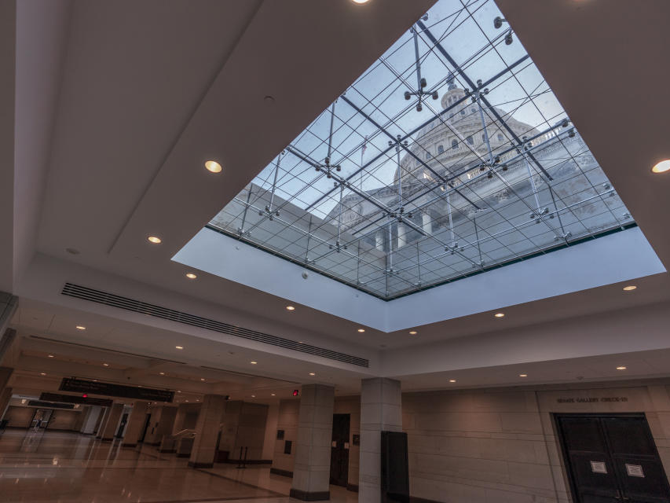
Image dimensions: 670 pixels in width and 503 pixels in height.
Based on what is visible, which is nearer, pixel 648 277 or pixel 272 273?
pixel 648 277

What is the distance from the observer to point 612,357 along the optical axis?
7.13 metres

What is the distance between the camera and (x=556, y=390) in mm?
10751

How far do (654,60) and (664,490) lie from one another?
10.6 metres

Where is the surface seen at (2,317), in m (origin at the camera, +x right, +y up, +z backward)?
(-5.32, -1.05, -5.92)

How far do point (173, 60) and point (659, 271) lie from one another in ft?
22.6

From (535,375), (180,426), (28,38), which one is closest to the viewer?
(28,38)

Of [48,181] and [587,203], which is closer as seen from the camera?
[48,181]

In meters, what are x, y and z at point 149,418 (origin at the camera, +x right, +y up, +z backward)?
(-16.24, -14.63, -32.22)

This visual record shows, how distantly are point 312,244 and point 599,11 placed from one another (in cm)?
562

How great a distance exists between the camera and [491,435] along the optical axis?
38.5 feet

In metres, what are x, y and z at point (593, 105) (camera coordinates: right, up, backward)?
(2.11, 1.19, -2.96)

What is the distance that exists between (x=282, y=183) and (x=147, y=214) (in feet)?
6.70

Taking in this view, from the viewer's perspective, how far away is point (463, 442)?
1235cm

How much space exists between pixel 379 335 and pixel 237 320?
142 inches

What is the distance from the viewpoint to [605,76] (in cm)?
272

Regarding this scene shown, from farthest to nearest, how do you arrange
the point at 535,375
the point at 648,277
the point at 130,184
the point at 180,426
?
1. the point at 180,426
2. the point at 535,375
3. the point at 648,277
4. the point at 130,184

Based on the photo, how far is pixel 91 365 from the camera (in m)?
16.5

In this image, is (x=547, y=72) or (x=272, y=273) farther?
(x=272, y=273)

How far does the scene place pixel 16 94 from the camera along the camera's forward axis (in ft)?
7.50

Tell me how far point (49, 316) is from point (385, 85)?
7601 mm

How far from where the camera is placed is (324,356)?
31.8 feet

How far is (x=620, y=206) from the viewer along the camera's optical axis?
561 centimetres
